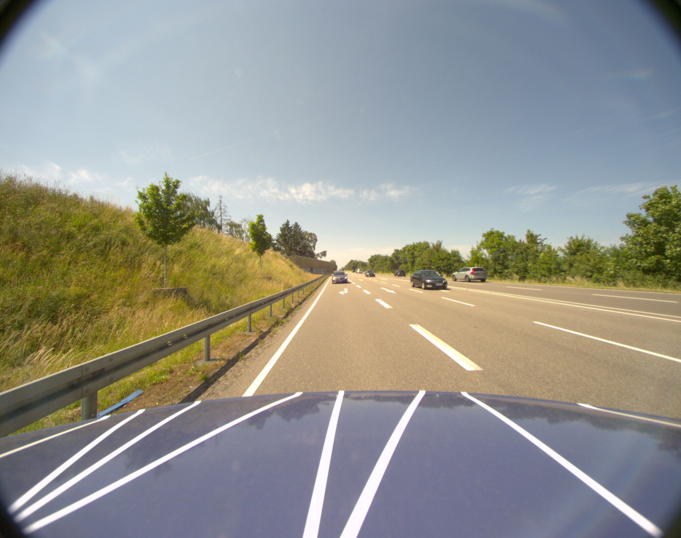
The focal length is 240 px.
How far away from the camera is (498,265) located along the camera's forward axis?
31123mm

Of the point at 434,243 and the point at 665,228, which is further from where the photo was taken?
the point at 434,243

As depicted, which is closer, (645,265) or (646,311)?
(646,311)

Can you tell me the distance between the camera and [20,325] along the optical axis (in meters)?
5.91

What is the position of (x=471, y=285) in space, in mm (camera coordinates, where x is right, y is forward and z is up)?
(11353, 20879, -1238)

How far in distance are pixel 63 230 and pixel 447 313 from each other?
1484 cm

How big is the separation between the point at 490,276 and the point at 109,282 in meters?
27.3

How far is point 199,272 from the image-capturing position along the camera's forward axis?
533 inches

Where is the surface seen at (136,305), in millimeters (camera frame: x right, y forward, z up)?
(-7654, 8911, -1278)

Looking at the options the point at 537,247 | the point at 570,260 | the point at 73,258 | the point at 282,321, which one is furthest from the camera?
the point at 537,247

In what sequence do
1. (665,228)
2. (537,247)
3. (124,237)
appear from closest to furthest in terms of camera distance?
(124,237)
(665,228)
(537,247)

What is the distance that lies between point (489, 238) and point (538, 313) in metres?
29.2

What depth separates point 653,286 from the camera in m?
15.8

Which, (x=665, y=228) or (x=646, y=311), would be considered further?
(x=665, y=228)

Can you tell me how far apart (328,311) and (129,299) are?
24.8 ft

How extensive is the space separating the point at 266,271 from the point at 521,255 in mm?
27548

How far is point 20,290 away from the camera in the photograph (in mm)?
6567

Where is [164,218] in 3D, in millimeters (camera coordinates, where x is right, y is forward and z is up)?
(-7374, 9940, 2192)

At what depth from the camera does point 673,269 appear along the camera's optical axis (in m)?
15.6

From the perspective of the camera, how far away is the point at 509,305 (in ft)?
32.9

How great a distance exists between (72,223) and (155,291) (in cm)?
425

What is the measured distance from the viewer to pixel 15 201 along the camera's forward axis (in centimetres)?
896

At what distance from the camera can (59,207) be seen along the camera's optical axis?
10125mm
